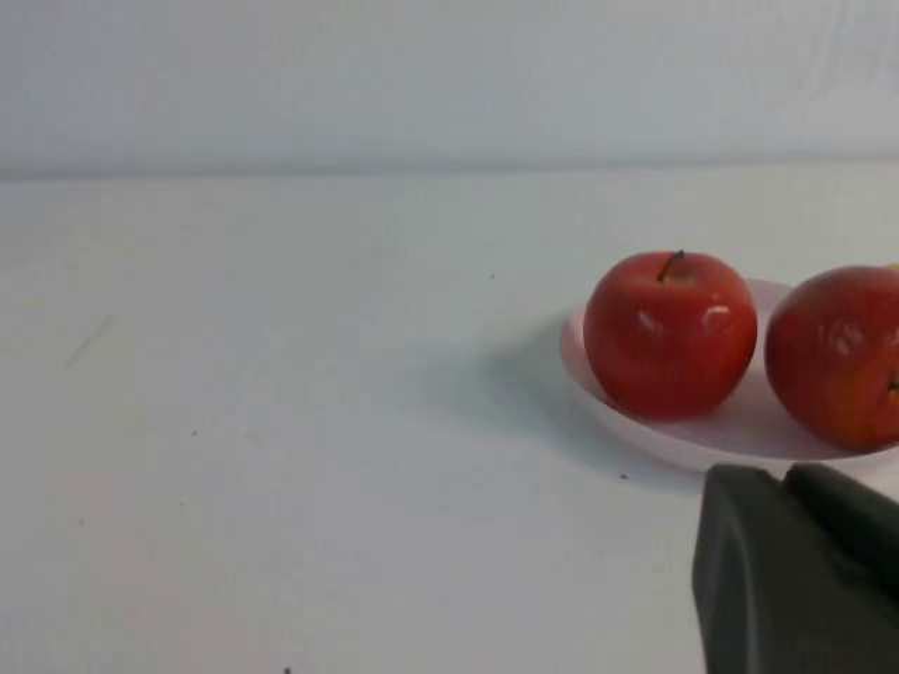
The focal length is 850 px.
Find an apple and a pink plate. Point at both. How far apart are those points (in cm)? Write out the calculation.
Apple: at (669, 319), depth ≈ 37.6 cm
Pink plate: at (750, 431), depth ≈ 40.6 cm
Difference across the image ≈ 7.0 cm
Depth difference = 40.6 − 37.6 = 3.0 cm
Distance = √(difference across the image² + depth difference²) = √(7.0² + 3.0²) = 7.6 cm
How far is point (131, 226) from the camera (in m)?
0.676
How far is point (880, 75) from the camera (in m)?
0.746
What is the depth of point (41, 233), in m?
0.665
